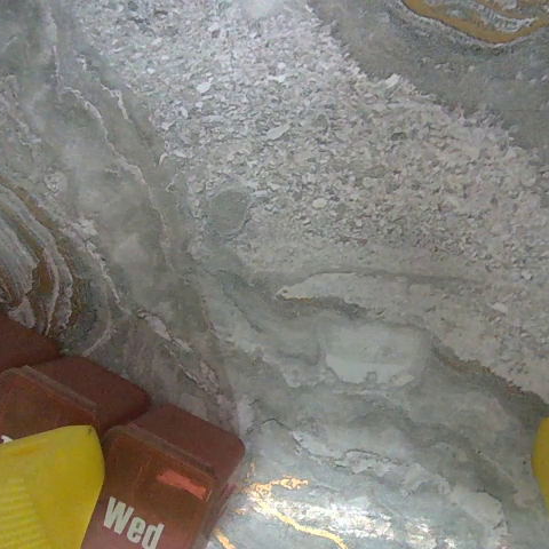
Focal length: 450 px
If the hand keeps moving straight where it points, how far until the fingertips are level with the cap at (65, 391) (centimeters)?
Looks like 0.9 cm.
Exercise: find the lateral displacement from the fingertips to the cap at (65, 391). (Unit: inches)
It's 2.2 in left.
